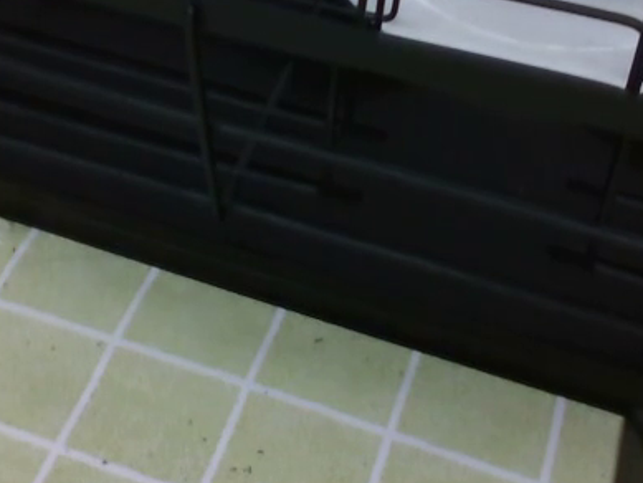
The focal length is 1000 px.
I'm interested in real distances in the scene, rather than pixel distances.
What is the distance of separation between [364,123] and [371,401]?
0.366 ft

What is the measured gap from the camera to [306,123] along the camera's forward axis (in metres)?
0.39

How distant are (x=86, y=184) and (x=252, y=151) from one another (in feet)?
0.21

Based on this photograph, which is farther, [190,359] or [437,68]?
[190,359]

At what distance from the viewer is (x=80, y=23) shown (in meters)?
0.41

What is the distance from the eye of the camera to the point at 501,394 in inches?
13.65

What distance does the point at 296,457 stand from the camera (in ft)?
1.10

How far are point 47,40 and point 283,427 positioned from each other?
0.19 metres

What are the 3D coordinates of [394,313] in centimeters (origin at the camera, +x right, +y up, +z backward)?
(2.5, -2.5, -35.2)

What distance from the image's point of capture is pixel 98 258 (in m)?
0.38

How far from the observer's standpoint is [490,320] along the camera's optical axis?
34.6cm

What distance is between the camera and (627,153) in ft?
1.26

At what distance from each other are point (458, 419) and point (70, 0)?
9.32 inches

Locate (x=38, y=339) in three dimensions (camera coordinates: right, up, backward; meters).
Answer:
(-0.100, -0.035, -0.356)

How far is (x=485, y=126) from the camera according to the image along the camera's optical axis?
15.44 inches

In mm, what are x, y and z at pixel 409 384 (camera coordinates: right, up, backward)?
(30, -49, -349)

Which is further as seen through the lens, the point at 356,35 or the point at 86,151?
the point at 86,151

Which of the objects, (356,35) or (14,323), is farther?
(14,323)

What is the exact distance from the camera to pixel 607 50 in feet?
1.29

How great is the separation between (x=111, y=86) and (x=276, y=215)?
0.297 ft

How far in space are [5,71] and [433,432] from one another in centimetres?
22.2
